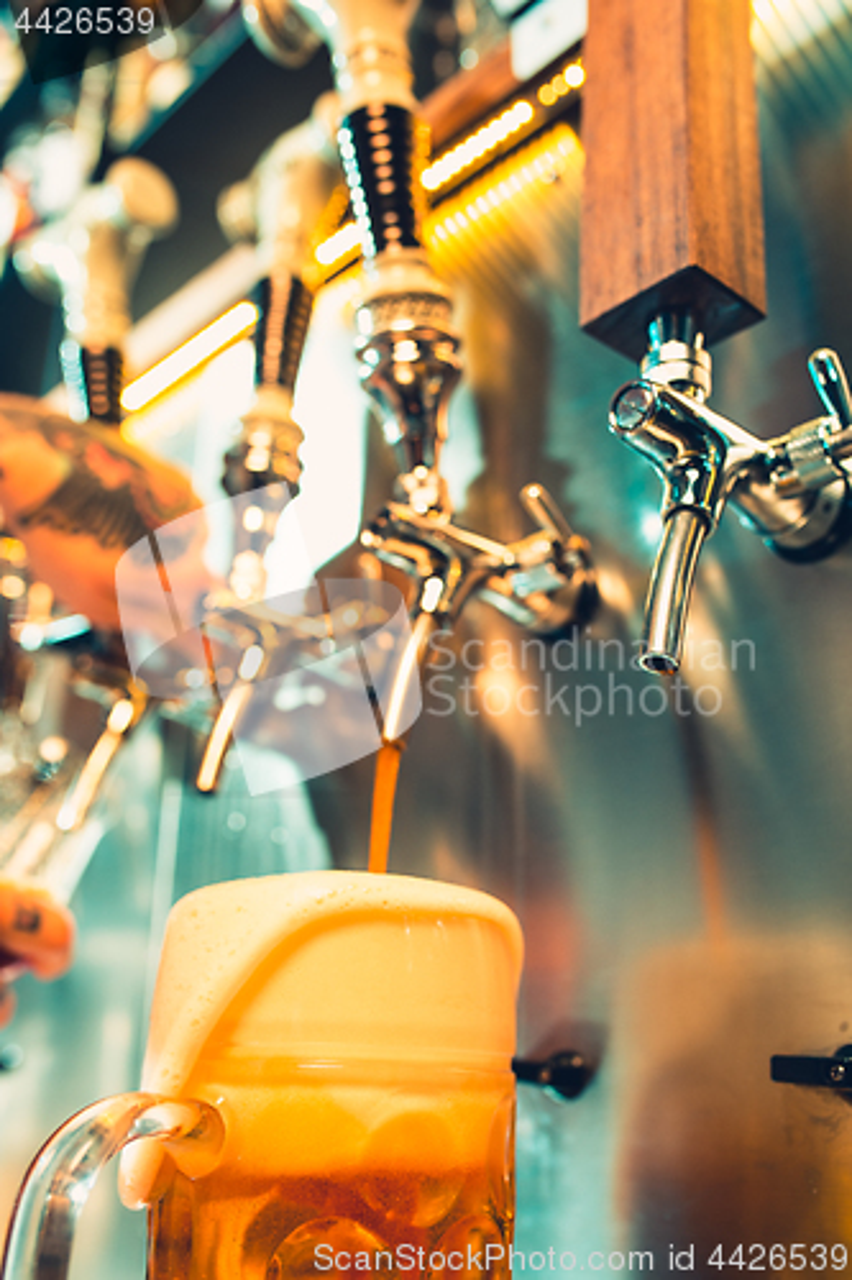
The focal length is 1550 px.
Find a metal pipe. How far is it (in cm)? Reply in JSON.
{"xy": [671, 590], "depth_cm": 48.2}
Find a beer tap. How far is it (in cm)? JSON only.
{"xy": [269, 413], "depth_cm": 74.0}
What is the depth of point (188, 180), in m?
1.098
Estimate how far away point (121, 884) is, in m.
0.905
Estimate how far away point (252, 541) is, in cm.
72.6
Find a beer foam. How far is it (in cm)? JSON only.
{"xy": [328, 984], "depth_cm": 48.1}
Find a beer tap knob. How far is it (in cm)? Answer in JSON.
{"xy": [98, 275], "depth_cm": 90.7}
